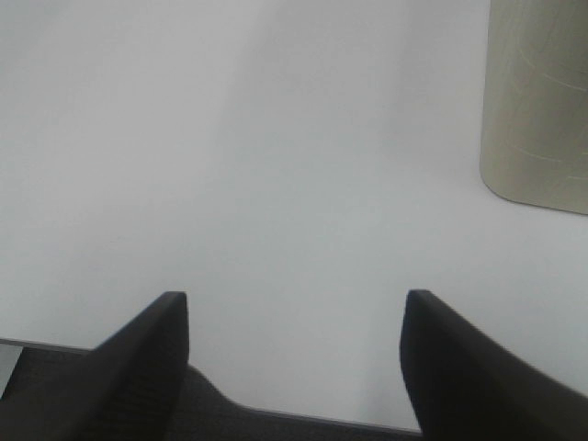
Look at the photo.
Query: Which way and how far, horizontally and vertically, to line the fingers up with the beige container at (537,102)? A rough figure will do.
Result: right by 15 centimetres and up by 3 centimetres
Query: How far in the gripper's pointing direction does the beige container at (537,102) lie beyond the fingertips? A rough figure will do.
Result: 18 centimetres
